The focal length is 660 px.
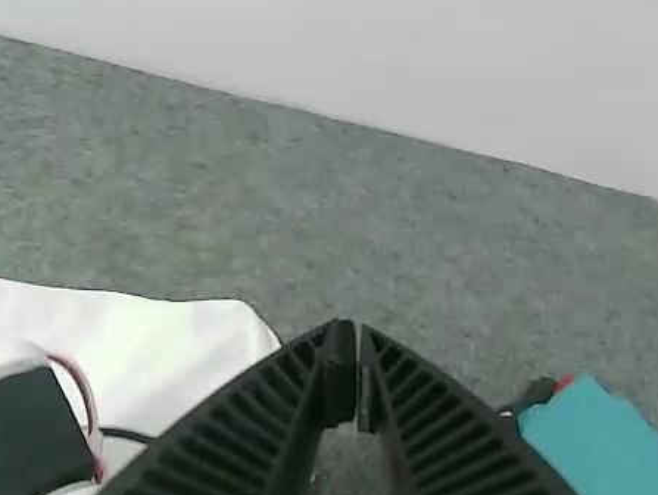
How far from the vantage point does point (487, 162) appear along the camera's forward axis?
0.636 m

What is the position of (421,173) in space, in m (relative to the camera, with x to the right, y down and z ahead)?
(0.084, -0.068, 0.599)

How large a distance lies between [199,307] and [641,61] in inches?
16.47

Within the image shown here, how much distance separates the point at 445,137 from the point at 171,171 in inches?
10.24

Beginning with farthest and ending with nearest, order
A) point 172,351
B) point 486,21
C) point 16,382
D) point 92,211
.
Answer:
point 486,21
point 92,211
point 172,351
point 16,382

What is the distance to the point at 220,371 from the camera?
42.4 cm

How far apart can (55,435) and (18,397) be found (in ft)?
0.047

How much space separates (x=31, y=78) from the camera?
1.738ft

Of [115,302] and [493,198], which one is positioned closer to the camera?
[115,302]

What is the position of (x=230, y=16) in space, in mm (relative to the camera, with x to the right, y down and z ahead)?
(-78, -185, 540)

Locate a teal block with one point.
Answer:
(649,482)

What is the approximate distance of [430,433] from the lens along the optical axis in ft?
0.325

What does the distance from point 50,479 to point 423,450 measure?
4.41 inches

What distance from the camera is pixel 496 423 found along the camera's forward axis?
0.099m

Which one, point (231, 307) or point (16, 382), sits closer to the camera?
point (16, 382)

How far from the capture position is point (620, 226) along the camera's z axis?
638 millimetres

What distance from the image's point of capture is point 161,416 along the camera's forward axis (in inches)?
15.71

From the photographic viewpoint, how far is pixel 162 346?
424 mm
